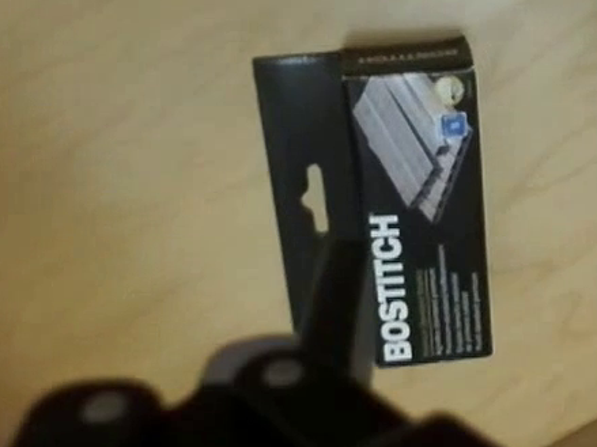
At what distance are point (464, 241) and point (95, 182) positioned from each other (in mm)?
129

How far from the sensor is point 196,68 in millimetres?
339

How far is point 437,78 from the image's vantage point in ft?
1.01

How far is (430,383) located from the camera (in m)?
0.39

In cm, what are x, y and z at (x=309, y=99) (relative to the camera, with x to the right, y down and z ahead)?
(0.4, -4.2, 33.8)

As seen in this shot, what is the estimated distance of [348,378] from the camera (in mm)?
116

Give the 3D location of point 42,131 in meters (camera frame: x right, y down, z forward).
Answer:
(-0.085, -0.032, 0.353)

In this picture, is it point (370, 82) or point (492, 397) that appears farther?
point (492, 397)

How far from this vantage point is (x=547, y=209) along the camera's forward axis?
355 millimetres

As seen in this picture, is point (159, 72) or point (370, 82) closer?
point (370, 82)

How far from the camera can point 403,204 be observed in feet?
1.09

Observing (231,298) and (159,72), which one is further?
(231,298)

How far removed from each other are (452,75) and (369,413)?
214mm

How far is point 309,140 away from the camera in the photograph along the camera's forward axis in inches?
13.58

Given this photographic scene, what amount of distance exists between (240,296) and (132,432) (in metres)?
0.27

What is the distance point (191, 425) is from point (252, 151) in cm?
23.8

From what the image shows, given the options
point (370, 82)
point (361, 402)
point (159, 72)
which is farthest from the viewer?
point (159, 72)

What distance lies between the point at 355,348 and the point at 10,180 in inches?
10.05

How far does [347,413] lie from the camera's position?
109 mm

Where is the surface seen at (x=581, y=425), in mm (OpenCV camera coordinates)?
(114, 82, 397)

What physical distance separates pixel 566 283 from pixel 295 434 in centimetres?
28.0

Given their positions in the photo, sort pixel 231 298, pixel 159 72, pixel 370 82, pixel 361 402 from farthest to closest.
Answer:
pixel 231 298
pixel 159 72
pixel 370 82
pixel 361 402

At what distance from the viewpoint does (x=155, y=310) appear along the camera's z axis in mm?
383
